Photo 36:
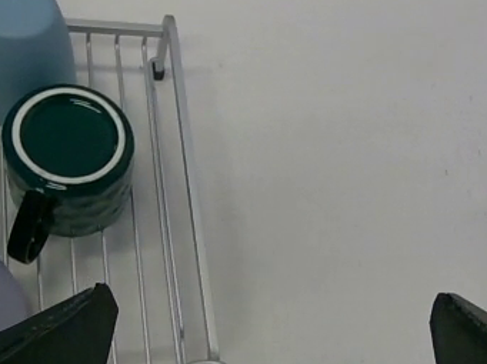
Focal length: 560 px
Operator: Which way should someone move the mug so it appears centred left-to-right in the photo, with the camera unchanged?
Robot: right
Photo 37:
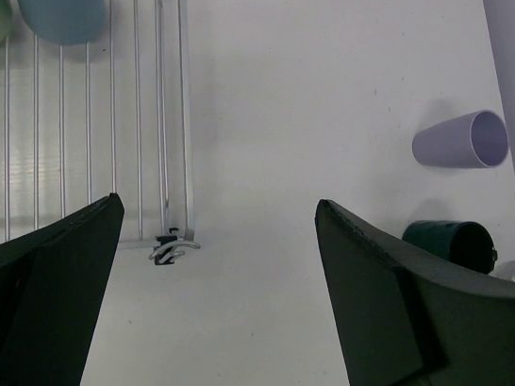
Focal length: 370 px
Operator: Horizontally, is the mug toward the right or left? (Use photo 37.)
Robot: right
